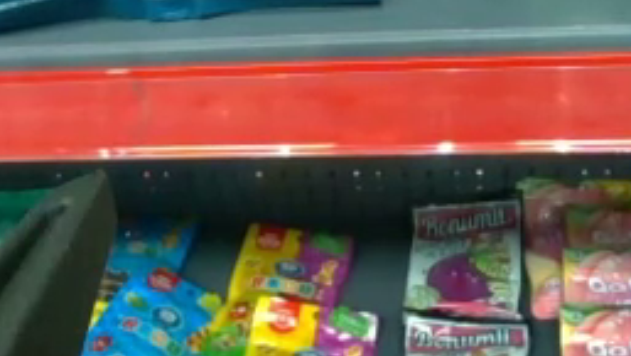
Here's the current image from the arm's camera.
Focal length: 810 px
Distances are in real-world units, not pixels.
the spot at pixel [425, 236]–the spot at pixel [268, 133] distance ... 45.0 centimeters.
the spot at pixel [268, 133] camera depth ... 35.2 centimeters.
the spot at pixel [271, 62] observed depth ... 35.2 centimeters.
